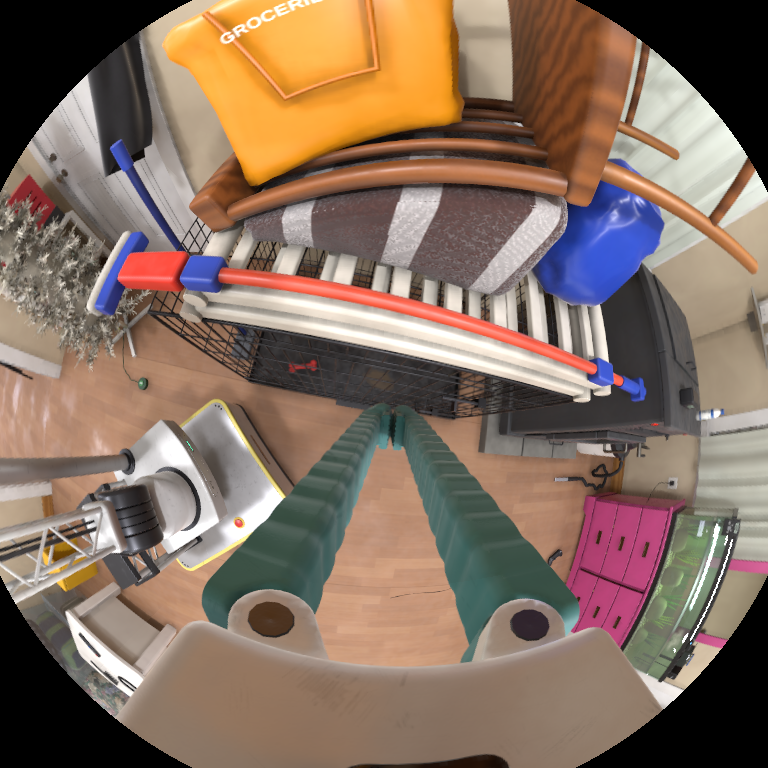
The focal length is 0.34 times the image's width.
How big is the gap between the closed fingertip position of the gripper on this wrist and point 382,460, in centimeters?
95.3

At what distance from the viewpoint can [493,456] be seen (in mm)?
1313

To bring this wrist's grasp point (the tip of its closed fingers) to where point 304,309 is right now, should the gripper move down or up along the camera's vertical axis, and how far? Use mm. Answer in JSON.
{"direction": "up", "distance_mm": 161}

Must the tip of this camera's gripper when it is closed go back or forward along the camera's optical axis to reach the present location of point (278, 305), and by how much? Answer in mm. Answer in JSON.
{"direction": "forward", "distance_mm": 62}

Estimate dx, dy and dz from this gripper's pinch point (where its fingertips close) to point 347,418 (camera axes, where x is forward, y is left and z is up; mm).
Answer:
(902, 180, -114)

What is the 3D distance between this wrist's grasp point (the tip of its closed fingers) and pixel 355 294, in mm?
180

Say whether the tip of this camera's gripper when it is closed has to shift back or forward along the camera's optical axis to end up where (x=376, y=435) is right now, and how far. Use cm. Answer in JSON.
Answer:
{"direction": "back", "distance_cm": 6.1}

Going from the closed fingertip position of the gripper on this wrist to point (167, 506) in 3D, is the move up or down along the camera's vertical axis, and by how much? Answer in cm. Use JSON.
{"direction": "down", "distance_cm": 27.0}

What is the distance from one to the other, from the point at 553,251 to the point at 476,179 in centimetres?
27.8

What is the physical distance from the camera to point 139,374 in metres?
1.000

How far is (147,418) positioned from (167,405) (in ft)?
0.555

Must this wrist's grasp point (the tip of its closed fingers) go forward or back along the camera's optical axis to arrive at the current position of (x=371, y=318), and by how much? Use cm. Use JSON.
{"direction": "forward", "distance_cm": 7.4}

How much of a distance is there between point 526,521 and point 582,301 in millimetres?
1418

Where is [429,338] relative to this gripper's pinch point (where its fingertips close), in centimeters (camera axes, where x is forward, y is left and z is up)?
(10.9, -6.5, 12.2)

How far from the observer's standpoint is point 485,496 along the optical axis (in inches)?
4.03

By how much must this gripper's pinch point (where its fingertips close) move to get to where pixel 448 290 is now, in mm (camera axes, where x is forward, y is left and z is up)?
(121, -103, 211)

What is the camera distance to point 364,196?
0.900ft

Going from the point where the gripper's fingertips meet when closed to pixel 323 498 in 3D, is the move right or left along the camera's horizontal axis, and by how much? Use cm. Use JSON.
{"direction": "left", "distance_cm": 3.3}

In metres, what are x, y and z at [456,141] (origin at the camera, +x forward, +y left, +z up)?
(0.231, -0.098, 0.329)

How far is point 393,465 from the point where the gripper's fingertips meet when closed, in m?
0.968
